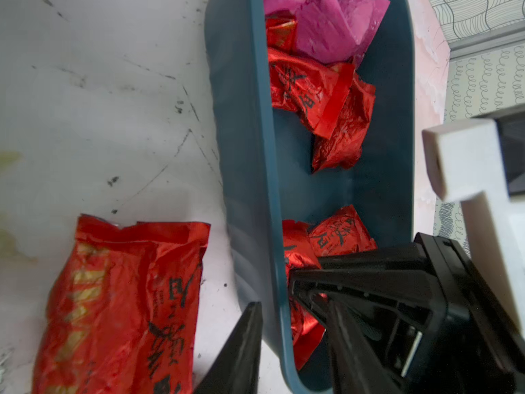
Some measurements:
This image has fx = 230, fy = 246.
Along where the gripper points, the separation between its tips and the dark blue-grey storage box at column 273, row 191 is 0.7 in.
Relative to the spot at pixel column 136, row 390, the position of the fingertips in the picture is higher.
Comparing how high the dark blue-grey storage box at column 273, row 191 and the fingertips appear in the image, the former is higher.
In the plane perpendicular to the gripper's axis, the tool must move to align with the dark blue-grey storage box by 0.3 in to the left and 1.8 in up.
